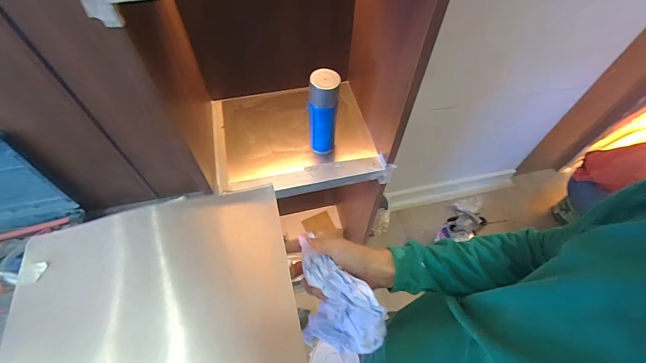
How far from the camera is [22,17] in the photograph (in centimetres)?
61.9

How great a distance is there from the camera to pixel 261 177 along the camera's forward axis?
747 mm

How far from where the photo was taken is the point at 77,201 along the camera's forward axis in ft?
3.441

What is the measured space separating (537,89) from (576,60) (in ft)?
0.497

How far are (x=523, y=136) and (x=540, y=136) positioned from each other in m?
0.114

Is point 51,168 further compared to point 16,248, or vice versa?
point 16,248

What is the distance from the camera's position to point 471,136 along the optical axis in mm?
1454

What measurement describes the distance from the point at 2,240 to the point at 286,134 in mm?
1055

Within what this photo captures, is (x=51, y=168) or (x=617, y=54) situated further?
(x=617, y=54)

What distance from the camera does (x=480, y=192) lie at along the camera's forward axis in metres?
1.773

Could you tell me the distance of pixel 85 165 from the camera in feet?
3.145

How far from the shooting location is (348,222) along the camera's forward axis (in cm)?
153.3

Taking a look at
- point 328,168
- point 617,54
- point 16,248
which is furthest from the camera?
point 617,54

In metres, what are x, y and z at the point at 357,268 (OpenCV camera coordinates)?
(0.046, 0.117, 0.422)

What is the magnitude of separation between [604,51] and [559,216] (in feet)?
2.770

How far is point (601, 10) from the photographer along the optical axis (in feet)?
3.352

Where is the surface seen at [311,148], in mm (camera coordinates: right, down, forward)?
(-29, -84, 799)

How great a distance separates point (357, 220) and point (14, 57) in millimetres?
1271

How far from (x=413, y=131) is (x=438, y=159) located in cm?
30.2

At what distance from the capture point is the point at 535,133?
5.146 ft

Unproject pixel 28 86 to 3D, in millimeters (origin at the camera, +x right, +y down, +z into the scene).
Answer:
(-683, -222, 730)

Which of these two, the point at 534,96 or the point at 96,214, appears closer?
the point at 96,214

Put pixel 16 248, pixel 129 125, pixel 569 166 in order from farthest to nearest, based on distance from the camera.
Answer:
pixel 569 166 > pixel 16 248 > pixel 129 125
